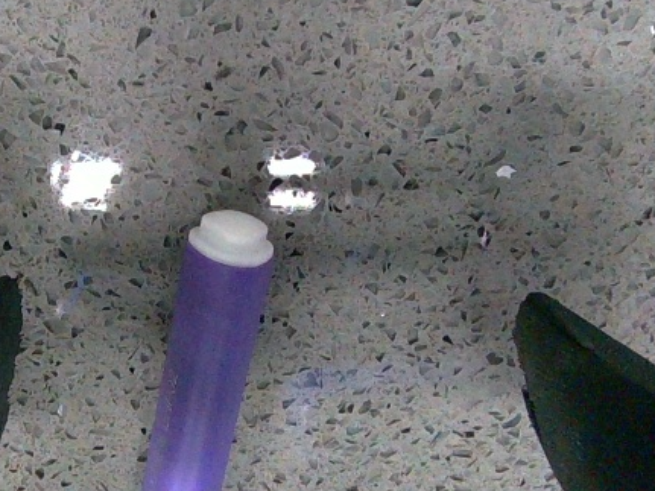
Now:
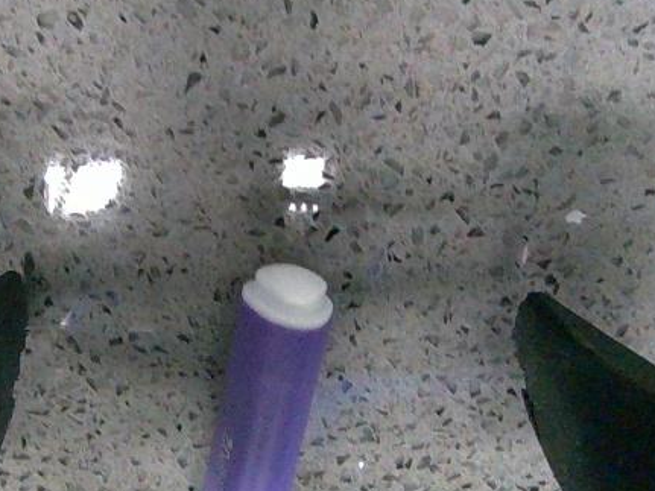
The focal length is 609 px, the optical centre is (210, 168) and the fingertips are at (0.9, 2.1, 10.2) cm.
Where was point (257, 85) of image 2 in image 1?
[204, 41]
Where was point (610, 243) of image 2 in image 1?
[538, 197]
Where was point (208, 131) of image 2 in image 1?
[158, 83]
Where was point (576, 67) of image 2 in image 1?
[504, 29]
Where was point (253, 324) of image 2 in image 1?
[196, 264]
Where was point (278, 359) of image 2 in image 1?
[220, 296]
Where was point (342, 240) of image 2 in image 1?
[285, 190]
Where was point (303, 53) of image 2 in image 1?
[246, 11]
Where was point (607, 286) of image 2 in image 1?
[535, 239]
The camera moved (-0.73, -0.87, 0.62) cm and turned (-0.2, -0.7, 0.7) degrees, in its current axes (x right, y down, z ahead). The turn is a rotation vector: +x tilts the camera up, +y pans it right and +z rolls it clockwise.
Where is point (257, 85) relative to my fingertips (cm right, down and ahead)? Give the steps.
Match in image 1: (204, 41)
Lens distortion: small
With the camera's turn undone = (204, 41) rotated by (0.2, 0.7, -0.7) degrees = (210, 39)
Parallax in x = 210 - 257 = -47 px
Pixels from centre = 210 - 210 = 0 px
Depth = (focal length * move right - pixels from centre * move ahead) / parallax = (609 * (-0.73) - 0 * 0.62) / (-47) = (-444.57 - 0) / (-47) = -444.57 / (-47) = 9.5 cm
Right of the camera = (x - centre x) * depth / focal length = (257 - 210) * 9.5 / 609 = 0.7 cm
Down from the camera = (y - centre y) * depth / focal length = (85 - 168) * 9.5 / 609 = -1.3 cm
From the fingertips = (right, down, depth) - fingertips = (0.7, -1.3, 9.5) - (0.9, 2.1, 10.2) = (-0.2, -3.4, -0.7) cm
Between the fingers? no
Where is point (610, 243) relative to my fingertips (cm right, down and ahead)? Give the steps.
Match in image 1: (538, 197)
Lens distortion: small
With the camera's turn undone = (538, 197) rotated by (0.2, 0.7, -0.7) degrees = (548, 191)
Parallax in x = 548 - 610 = -62 px
Pixels from centre = 548 - 210 = 338 px
Depth = (focal length * move right - pixels from centre * move ahead) / parallax = (609 * (-0.73) - 338 * 0.62) / (-62) = (-444.57 - 209.56) / (-62) = -654.13 / (-62) = 10.6 cm
Right of the camera = (x - centre x) * depth / focal length = (610 - 210) * 10.6 / 609 = 7.0 cm
Down from the camera = (y - centre y) * depth / focal length = (243 - 168) * 10.6 / 609 = 1.3 cm
From the fingertips = (right, down, depth) - fingertips = (7.0, 1.3, 10.6) - (0.9, 2.1, 10.2) = (6.1, -0.8, 0.4) cm
Between the fingers? no
